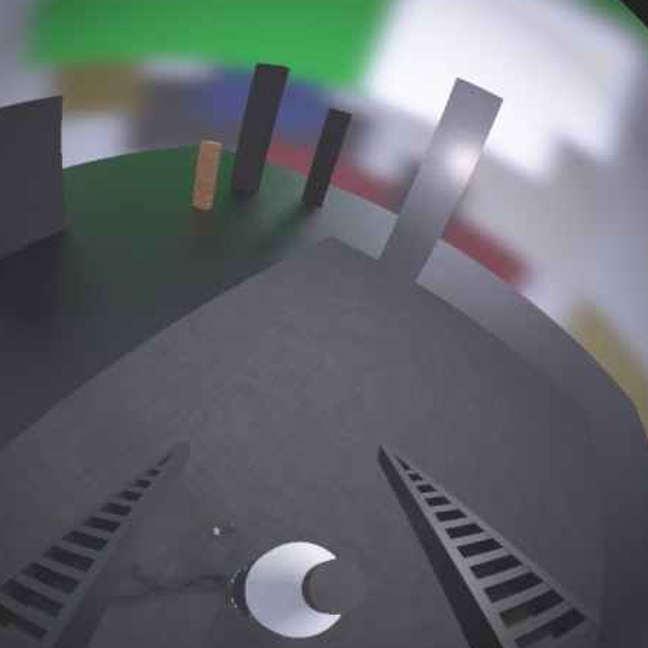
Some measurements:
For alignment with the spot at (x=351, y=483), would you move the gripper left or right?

Easy: right.

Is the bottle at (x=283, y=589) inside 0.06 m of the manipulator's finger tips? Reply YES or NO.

NO.

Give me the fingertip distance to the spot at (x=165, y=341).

The fingertips are 15.9 in from the spot at (x=165, y=341).

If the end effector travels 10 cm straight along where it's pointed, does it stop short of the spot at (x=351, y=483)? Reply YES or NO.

YES.

